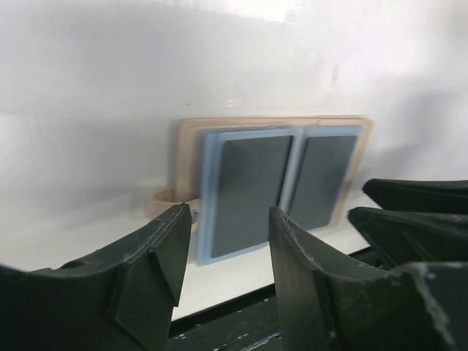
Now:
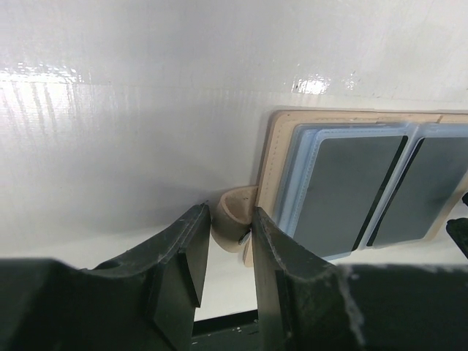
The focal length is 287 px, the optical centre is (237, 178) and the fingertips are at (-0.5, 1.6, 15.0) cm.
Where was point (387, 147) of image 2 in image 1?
[279, 145]
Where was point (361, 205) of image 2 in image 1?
[267, 198]
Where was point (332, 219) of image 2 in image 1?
[245, 212]
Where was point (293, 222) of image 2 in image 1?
[211, 218]
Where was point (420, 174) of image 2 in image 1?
[314, 168]
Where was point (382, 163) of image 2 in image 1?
[276, 159]
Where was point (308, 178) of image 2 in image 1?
[218, 176]
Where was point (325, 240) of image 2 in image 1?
[242, 232]
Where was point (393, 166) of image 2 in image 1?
[288, 162]
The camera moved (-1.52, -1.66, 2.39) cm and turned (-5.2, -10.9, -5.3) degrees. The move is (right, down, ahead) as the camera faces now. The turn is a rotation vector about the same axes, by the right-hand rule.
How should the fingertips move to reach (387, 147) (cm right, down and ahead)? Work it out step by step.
Same point in image 1: (279, 145)
Lens distortion: small
Corrected for the turn = (279, 145) rotated by (5.2, 10.9, 5.3) degrees = (343, 123)
Disparity in x = 343 - 387 = -44 px
Pixels from centre = 343 - 237 = 106 px
Depth = (focal length × move right - pixels from centre × move ahead) / disparity = (287 × (-1.52) - 106 × 2.39) / (-44) = (-436.24 - 253.34) / (-44) = -689.58 / (-44) = 15.7 cm
Right of the camera = (x - centre x) × depth / focal length = (387 - 237) × 15.7 / 287 = 8.2 cm
Down from the camera = (y - centre y) × depth / focal length = (147 - 178) × 15.7 / 287 = -1.7 cm
From the fingertips = (right, down, depth) - fingertips = (8.2, -1.7, 15.7) - (-0.5, 1.6, 15.0) = (8.7, -3.3, 0.7) cm
Would the fingertips close on that exact spot? no
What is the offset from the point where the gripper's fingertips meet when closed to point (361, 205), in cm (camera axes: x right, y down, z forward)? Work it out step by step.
Same point in image 1: (267, 198)
Lens distortion: small
Corrected for the turn = (267, 198) rotated by (5.2, 10.9, 5.3) degrees = (323, 178)
Disparity in x = 323 - 361 = -38 px
Pixels from centre = 323 - 237 = 86 px
Depth = (focal length × move right - pixels from centre × move ahead) / disparity = (287 × (-1.52) - 86 × 2.39) / (-38) = (-436.24 - 205.54) / (-38) = -641.78 / (-38) = 16.9 cm
Right of the camera = (x - centre x) × depth / focal length = (361 - 237) × 16.9 / 287 = 7.3 cm
Down from the camera = (y - centre y) × depth / focal length = (205 - 178) × 16.9 / 287 = 1.6 cm
From the fingertips = (right, down, depth) - fingertips = (7.3, 1.6, 16.9) - (-0.5, 1.6, 15.0) = (7.8, 0.0, 1.9) cm
Would the fingertips close on that exact spot? no
